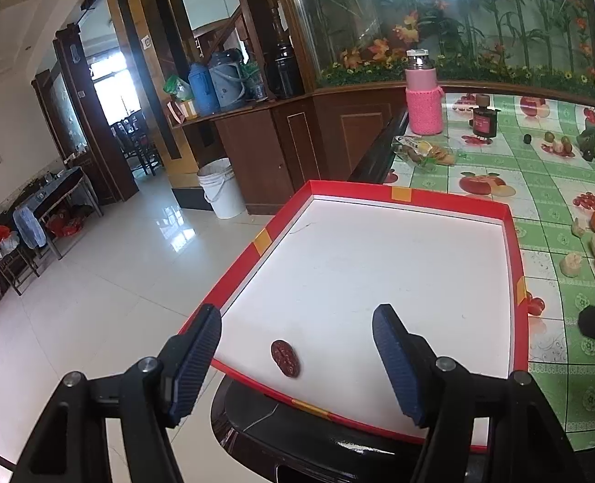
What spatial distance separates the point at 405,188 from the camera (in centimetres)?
31.6

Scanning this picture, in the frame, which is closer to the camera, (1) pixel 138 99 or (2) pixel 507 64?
(2) pixel 507 64

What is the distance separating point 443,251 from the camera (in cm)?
26.4

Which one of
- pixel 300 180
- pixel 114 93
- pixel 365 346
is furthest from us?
pixel 114 93

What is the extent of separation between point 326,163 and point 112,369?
1.681m

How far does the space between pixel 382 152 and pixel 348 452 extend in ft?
1.597

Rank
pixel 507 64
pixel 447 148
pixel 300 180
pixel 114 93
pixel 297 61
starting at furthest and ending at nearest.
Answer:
pixel 114 93
pixel 300 180
pixel 297 61
pixel 507 64
pixel 447 148

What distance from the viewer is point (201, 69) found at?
1.407 meters

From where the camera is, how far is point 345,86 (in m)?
1.301

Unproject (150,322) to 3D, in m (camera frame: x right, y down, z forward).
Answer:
(-0.792, 0.444, 1.344)

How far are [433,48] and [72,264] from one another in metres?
3.350

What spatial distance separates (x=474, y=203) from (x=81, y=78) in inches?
152.46

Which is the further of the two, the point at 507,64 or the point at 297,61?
the point at 297,61

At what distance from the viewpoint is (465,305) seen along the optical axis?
20.9 centimetres

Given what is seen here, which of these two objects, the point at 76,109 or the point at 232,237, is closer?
the point at 232,237

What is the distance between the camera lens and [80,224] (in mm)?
2921

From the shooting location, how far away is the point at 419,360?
7.6 cm

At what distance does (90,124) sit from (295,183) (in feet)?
9.237

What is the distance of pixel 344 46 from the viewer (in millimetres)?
1217

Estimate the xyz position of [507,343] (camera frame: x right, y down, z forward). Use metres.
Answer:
(0.168, 0.083, 0.169)

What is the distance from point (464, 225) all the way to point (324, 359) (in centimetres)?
21.7

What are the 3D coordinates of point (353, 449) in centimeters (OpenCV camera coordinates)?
(3.6, 13.6, 14.6)

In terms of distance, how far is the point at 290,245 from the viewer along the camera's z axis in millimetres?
318
